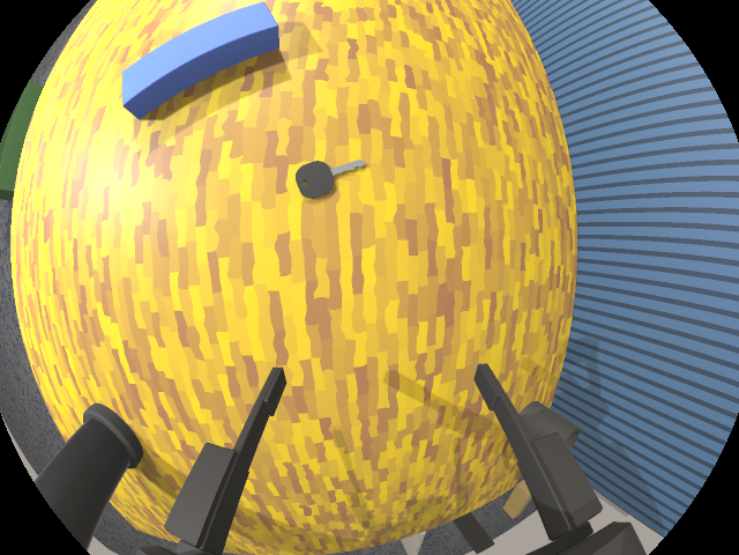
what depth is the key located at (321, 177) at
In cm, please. Around 17 cm.
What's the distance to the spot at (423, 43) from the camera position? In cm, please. Around 18 cm.
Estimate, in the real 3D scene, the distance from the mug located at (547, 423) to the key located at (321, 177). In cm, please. Around 40 cm.
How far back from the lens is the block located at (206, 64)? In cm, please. Around 12 cm.
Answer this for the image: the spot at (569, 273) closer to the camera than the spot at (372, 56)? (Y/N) N.
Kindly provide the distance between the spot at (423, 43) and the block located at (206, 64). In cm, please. Around 22 cm.
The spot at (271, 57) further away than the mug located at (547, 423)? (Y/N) N.
